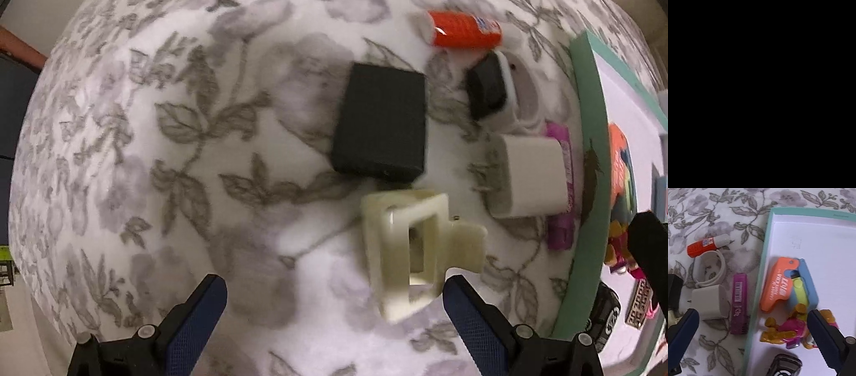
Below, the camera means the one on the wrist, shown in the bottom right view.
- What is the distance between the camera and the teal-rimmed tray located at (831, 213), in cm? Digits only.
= 18.6
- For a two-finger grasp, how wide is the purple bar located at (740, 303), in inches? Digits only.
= 0.8
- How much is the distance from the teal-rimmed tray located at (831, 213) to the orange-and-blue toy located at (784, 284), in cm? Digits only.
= 13.7
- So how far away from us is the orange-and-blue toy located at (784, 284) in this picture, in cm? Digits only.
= 15.9
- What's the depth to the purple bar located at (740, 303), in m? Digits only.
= 0.176
